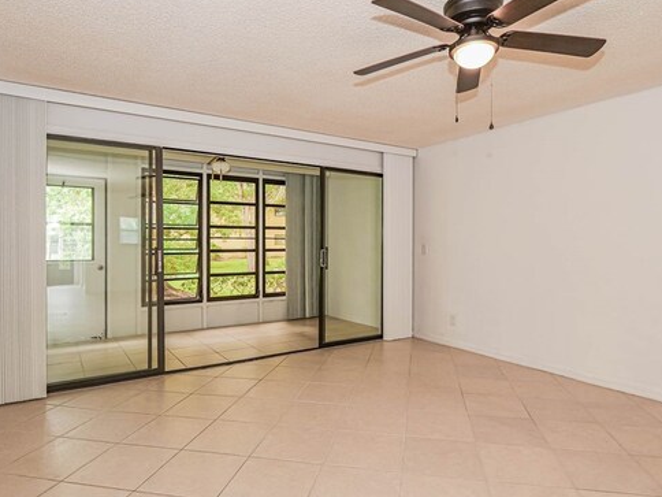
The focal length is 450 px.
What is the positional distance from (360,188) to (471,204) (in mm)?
1534

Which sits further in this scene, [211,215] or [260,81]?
[211,215]

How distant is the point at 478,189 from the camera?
17.2 ft

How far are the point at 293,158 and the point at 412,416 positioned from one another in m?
3.11

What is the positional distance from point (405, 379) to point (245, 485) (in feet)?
7.18

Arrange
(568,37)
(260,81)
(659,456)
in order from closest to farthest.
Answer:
(568,37) < (659,456) < (260,81)

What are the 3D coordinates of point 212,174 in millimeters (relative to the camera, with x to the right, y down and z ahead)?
(-1786, -1114, 6908)

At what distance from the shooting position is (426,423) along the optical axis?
3.25 m

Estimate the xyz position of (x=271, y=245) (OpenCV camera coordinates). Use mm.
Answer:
(-997, -43, 7638)

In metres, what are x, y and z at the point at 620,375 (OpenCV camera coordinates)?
(2.55, 1.12, 3.90)

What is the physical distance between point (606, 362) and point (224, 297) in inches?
205

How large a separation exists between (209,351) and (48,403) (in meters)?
1.95

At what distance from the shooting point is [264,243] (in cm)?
755

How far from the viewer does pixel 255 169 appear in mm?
7357

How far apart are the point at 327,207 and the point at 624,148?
3151 millimetres

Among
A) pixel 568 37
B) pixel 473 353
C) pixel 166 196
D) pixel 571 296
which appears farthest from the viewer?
pixel 166 196

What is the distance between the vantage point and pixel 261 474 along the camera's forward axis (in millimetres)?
2566

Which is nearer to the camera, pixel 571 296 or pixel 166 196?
pixel 571 296

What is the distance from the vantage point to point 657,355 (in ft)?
12.0

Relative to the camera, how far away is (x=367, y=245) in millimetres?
6224

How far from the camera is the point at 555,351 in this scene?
443 cm

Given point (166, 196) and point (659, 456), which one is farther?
point (166, 196)

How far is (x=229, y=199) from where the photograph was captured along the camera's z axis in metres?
7.25
